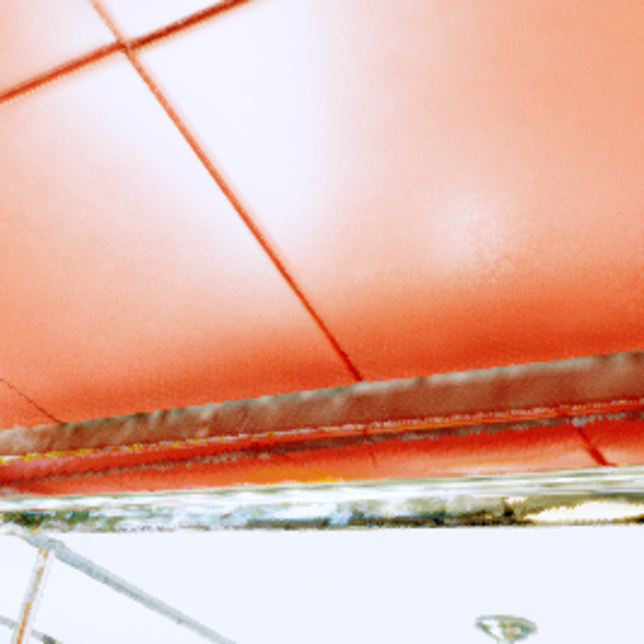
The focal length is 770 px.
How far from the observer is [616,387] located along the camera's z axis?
111 cm

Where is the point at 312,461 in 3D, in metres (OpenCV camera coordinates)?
(-0.02, 0.22, 1.19)

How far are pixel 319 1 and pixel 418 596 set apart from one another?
1430mm

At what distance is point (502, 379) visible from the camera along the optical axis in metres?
1.18

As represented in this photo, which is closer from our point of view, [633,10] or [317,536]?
[633,10]

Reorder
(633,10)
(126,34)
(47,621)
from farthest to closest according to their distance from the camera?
1. (47,621)
2. (126,34)
3. (633,10)

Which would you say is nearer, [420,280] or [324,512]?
[420,280]

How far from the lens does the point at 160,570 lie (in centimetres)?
194

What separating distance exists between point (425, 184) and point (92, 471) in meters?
0.83

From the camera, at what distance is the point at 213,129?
0.87 m

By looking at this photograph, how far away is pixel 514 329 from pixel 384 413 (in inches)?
9.5

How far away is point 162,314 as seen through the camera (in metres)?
1.18

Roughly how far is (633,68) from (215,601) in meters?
1.79

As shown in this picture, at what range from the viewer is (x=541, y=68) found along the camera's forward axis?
2.56 feet

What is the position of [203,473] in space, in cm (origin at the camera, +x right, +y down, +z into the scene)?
(-20, 26, 126)

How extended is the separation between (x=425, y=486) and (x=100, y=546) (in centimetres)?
108

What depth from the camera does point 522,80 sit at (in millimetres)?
793

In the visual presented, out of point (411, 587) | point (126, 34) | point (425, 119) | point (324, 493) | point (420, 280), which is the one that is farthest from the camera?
point (411, 587)

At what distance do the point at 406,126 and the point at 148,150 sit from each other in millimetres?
295

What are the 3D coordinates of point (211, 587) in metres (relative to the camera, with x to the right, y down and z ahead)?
(-0.30, 0.73, 2.00)

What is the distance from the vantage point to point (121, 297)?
115 cm

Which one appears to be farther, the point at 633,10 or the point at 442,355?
the point at 442,355

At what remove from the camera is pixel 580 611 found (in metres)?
1.71
